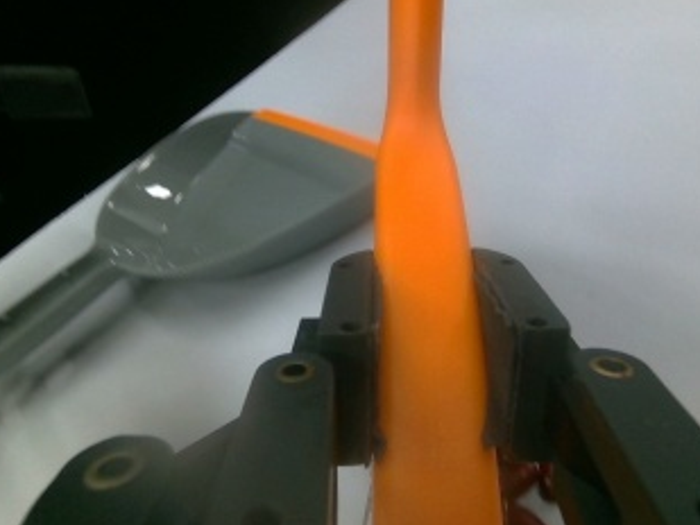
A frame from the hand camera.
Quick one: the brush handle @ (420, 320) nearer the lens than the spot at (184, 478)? nope
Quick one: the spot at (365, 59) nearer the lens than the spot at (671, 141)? nope
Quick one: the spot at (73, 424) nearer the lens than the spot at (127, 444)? nope
